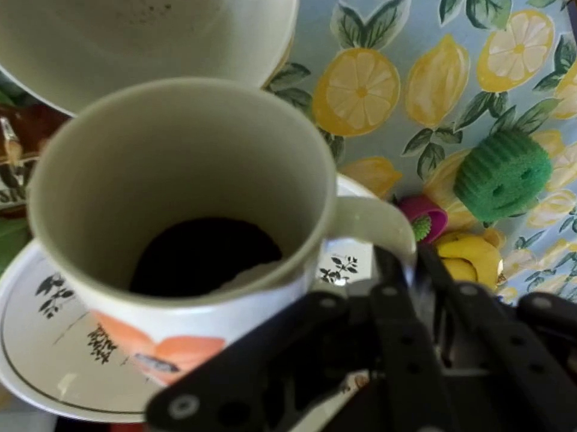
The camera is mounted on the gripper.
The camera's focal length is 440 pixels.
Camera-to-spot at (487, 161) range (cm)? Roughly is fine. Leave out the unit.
41
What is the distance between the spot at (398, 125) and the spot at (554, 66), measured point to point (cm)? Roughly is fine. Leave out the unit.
16
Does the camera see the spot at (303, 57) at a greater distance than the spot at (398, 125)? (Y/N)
N
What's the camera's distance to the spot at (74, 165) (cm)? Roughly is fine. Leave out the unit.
15
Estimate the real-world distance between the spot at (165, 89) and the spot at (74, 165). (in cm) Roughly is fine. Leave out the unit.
4
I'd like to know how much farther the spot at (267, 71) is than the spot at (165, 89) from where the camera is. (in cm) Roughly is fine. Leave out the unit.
8
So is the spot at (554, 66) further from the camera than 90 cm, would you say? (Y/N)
N
